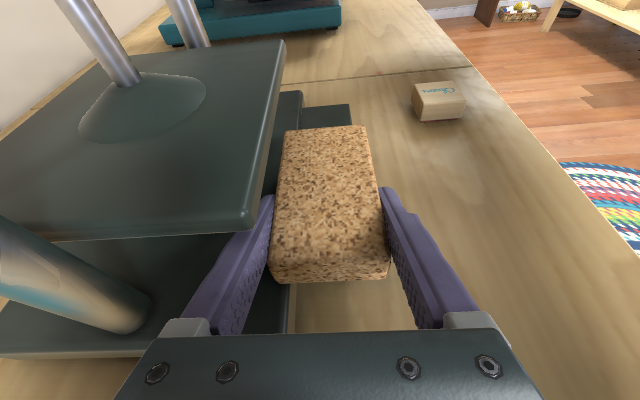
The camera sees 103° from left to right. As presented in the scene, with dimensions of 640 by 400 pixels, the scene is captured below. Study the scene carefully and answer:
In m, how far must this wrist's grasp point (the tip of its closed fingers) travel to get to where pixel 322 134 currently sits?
0.052

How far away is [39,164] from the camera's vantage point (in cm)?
13.7

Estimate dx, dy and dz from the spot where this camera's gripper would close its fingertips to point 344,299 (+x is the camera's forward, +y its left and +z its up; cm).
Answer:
(0.1, -1.1, -6.4)

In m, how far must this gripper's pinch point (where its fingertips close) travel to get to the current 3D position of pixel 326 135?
0.051

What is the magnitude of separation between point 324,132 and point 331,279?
0.342ft

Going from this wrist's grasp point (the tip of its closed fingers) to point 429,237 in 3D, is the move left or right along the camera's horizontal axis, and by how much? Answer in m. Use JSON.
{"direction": "right", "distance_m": 0.041}

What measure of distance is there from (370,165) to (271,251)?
81 millimetres

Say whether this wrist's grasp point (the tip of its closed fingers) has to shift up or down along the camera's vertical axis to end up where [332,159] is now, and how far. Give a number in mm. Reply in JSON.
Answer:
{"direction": "up", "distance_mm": 28}

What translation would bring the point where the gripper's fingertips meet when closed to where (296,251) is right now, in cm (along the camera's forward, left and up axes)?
(-4.1, 1.7, -2.4)

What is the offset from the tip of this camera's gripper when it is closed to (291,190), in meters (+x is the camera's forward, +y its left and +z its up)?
(-0.014, 0.022, 0.007)

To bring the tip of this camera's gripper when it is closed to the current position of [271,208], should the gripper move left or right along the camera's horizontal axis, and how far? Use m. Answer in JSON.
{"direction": "left", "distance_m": 0.033}

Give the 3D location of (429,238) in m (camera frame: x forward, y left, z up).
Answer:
(0.106, -0.046, -0.016)

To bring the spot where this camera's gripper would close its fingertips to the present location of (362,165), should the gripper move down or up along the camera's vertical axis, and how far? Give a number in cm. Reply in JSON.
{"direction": "up", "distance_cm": 2.3}

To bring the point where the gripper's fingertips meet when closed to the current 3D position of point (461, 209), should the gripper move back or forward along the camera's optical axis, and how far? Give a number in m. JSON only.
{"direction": "forward", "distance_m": 0.037}

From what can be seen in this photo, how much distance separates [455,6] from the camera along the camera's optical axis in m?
2.748

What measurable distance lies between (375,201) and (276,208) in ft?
0.184

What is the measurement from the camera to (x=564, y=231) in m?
0.185

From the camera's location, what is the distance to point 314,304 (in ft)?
0.555

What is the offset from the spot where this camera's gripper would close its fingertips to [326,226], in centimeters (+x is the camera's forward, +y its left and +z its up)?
(-3.3, 0.2, -1.2)

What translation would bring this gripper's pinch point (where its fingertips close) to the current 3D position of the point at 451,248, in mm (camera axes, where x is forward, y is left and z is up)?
(17, -90, -33)
